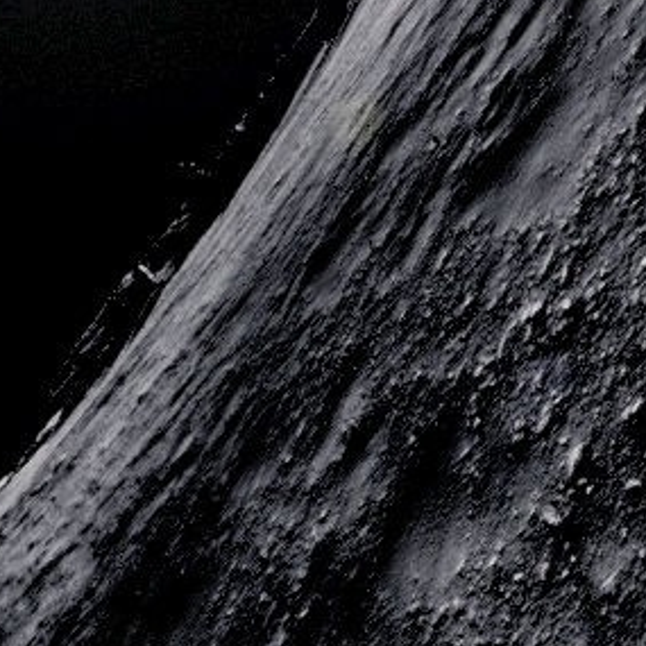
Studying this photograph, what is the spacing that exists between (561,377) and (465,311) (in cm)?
138

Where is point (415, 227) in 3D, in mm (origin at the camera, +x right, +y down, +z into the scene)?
(879, -896, 6600)

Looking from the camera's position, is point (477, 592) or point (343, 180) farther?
point (343, 180)

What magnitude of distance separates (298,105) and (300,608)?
3918cm

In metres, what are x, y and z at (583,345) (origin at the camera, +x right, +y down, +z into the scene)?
(1.27, 0.11, 3.39)

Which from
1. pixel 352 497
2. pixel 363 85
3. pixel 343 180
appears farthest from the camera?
pixel 363 85

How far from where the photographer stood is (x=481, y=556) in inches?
139

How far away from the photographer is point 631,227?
3.39 metres

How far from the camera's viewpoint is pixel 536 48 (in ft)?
19.1

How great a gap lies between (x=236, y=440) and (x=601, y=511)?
644 centimetres

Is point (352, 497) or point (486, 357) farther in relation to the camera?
point (352, 497)

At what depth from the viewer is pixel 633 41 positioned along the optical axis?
13.8 feet

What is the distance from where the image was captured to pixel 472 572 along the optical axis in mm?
3548

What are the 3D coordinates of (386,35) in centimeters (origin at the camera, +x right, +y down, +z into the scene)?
(138, -620, 1493)

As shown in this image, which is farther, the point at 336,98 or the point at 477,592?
the point at 336,98

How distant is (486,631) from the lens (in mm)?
3277

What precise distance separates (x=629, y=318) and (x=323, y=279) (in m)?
5.98

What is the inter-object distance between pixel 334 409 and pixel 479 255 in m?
2.11

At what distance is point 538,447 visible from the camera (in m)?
3.43

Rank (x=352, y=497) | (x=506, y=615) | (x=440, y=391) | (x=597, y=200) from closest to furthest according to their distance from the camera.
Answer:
(x=506, y=615) < (x=597, y=200) < (x=440, y=391) < (x=352, y=497)

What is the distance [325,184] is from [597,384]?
9.05 metres

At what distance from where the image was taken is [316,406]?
693 cm

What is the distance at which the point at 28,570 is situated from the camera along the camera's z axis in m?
18.6
